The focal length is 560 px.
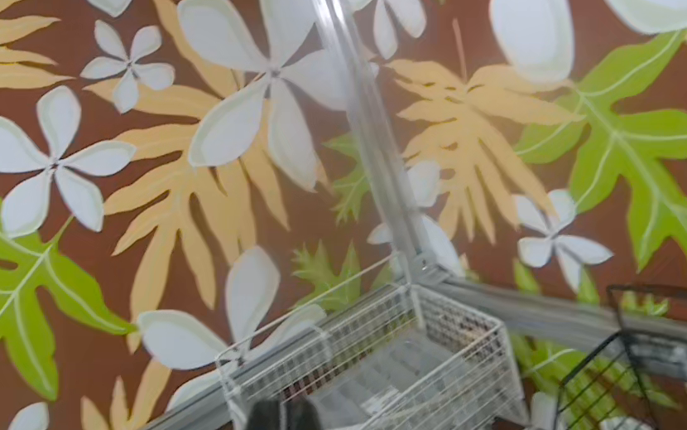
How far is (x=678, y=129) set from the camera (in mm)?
427

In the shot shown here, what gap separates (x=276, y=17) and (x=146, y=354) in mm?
392

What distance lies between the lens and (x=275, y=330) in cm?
67.6

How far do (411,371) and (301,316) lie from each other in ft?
0.45

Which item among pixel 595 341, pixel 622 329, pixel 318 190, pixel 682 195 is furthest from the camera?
pixel 318 190

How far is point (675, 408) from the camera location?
54.0 centimetres

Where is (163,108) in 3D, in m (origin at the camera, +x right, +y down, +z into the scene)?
(-0.204, -0.112, 0.598)

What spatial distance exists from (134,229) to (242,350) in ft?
0.59

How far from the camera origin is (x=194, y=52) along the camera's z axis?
2.013ft

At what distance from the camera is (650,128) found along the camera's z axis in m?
0.44

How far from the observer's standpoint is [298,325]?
27.19 inches

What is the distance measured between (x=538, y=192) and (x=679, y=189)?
0.13 m

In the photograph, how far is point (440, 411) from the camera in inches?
23.22

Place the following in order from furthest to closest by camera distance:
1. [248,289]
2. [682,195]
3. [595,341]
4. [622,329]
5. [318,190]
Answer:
[318,190] → [248,289] → [595,341] → [622,329] → [682,195]

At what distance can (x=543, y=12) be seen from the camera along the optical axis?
1.530 ft

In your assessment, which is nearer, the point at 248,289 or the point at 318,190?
the point at 248,289

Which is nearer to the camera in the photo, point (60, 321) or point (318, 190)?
point (60, 321)

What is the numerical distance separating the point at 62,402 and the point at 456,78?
0.50m

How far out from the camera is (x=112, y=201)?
0.57 m

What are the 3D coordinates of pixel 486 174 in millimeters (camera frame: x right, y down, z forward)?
(145, -44, 610)

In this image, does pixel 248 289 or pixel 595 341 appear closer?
pixel 595 341

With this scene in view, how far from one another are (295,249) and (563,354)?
11.82 inches

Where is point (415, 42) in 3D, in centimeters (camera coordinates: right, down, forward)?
(7.7, -17.9, 61.0)
